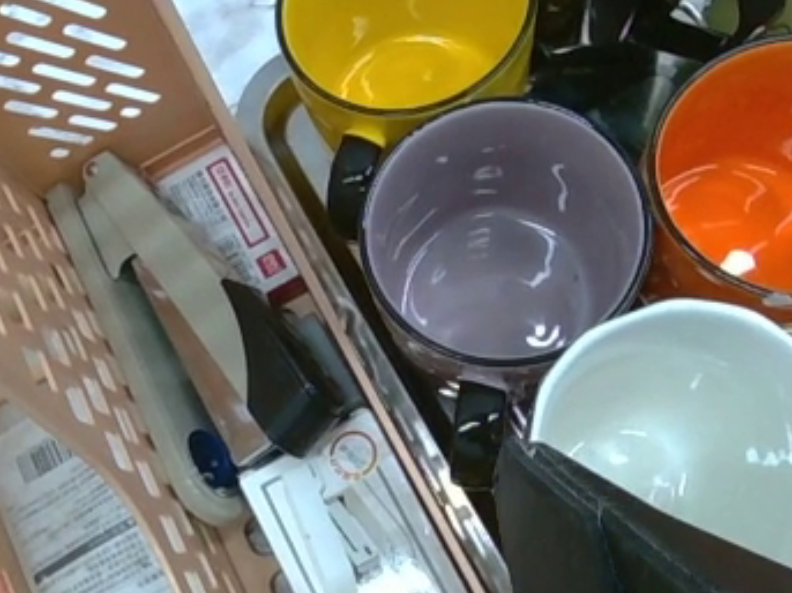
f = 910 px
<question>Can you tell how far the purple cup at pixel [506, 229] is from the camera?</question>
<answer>Roughly 14.0 inches</answer>
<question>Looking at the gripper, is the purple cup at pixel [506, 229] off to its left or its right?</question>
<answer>Right</answer>
